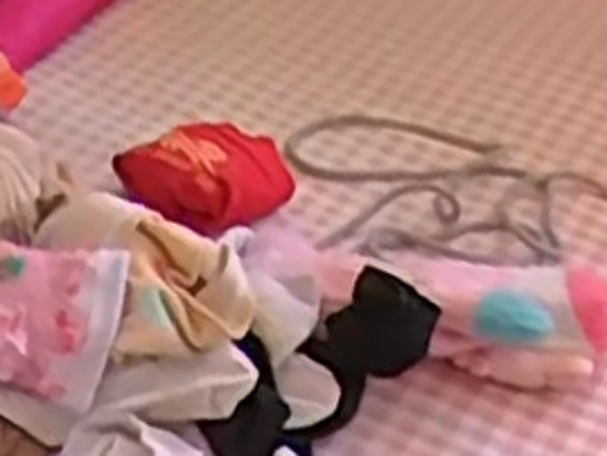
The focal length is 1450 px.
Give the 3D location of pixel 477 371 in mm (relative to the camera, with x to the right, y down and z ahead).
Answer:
(86, 71, 729)

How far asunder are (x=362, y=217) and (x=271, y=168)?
67 millimetres

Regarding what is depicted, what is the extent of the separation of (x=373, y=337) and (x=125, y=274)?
12.9 centimetres

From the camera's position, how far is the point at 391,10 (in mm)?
1021

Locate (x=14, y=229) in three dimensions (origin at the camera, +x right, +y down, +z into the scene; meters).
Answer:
(-0.134, 0.001, 0.666)

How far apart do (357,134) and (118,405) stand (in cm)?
33.2

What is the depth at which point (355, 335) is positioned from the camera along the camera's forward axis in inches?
26.86

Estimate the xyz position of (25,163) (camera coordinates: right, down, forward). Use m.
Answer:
(-0.131, -0.030, 0.678)

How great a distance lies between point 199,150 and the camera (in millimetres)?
788

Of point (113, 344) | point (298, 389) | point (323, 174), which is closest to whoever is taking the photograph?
point (113, 344)

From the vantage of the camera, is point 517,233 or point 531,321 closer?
point 531,321

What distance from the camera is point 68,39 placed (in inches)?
36.52

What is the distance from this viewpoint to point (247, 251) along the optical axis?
74.7 centimetres

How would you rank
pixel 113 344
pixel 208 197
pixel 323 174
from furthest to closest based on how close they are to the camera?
pixel 323 174
pixel 208 197
pixel 113 344

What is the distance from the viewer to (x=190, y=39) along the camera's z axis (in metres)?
0.951

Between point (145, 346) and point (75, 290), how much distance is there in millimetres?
39

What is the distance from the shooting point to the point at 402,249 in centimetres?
82.1

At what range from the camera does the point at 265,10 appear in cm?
100.0

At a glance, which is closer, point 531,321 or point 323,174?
point 531,321

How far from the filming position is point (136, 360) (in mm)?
622

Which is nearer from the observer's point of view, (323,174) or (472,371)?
(472,371)

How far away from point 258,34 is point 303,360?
1.119ft

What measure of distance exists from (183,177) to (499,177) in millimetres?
207
